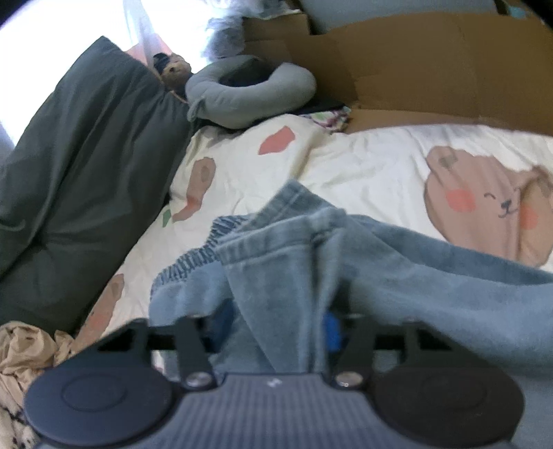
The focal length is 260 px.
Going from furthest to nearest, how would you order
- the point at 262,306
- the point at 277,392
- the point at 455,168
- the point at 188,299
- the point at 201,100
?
the point at 201,100 → the point at 455,168 → the point at 188,299 → the point at 262,306 → the point at 277,392

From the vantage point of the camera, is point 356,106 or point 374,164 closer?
point 374,164

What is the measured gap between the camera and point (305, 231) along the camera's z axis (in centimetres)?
16.2

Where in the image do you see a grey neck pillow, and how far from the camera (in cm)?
(249, 93), 44.0 cm

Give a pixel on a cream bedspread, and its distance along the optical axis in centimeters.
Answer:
[363, 162], 35.2 centimeters

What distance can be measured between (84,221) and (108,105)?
0.855ft

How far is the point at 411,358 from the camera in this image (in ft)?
0.211

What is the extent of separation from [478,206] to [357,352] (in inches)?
10.20

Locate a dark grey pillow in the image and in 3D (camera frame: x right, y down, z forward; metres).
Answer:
(86, 155), at (-0.395, -0.172, 0.409)

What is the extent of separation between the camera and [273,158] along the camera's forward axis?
410mm

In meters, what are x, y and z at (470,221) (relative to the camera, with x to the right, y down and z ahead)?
(0.208, -0.017, 0.211)

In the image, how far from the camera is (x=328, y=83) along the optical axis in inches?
21.71

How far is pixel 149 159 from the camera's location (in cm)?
48.6

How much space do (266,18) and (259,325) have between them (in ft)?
2.098

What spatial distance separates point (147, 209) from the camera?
0.514 m

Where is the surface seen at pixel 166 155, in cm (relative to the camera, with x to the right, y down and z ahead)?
(-23.8, -18.1, 50.5)

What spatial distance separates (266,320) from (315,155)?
1.053 ft

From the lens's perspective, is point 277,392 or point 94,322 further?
point 94,322

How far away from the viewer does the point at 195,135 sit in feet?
1.750

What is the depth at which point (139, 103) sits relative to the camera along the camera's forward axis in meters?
0.467
